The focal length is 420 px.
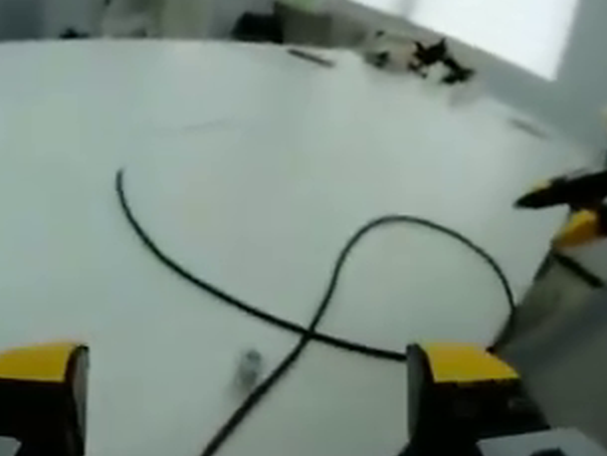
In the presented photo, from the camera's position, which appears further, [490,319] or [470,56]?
[470,56]

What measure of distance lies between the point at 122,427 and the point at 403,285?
35.3 cm

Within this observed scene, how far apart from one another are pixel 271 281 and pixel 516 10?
7.946 ft

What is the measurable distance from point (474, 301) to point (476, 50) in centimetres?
226.3

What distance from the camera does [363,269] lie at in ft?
1.676

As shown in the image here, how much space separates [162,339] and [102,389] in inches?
2.92

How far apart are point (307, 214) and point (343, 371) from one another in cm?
25.7

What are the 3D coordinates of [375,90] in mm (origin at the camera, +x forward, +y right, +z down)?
(1294, 238, -433)

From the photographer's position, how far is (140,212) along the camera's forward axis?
47.1 centimetres

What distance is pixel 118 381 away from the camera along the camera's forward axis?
0.294 meters

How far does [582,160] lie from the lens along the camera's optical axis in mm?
1479

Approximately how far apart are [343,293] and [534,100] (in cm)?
229.2

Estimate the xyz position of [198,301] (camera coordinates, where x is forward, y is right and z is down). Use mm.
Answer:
(393, -99, 72)

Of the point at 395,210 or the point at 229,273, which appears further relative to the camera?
the point at 395,210

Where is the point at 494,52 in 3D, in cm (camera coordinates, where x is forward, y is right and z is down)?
(221.0, 119.2, -99.4)

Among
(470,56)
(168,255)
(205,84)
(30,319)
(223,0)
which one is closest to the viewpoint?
(30,319)

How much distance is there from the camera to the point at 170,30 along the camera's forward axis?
8.742ft

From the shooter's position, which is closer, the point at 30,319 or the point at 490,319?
the point at 30,319

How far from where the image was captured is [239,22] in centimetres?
164.4

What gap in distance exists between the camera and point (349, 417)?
33.4 centimetres

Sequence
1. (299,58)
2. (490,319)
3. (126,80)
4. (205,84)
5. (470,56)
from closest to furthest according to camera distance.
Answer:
(490,319) → (126,80) → (205,84) → (299,58) → (470,56)

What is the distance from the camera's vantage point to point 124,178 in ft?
1.694

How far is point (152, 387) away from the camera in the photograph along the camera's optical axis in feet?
0.990
